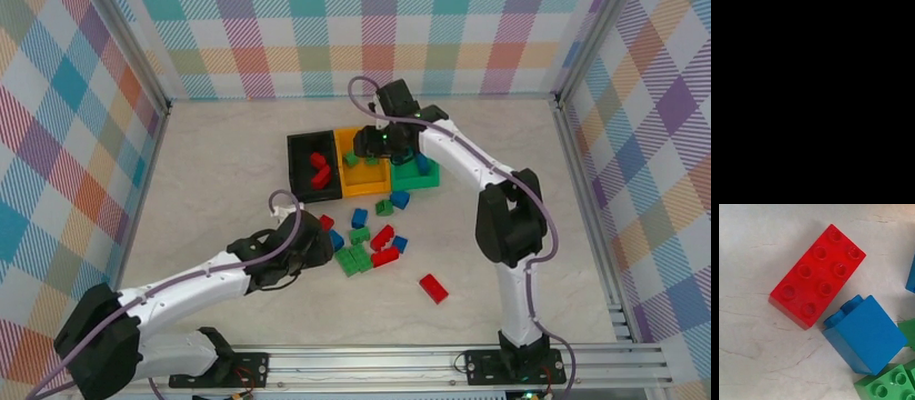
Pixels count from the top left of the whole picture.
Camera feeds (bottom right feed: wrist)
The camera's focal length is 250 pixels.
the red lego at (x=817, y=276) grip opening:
32mm.
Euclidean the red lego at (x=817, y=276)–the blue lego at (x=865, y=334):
47mm.
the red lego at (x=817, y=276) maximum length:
65mm.
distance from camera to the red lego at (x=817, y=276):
157mm.
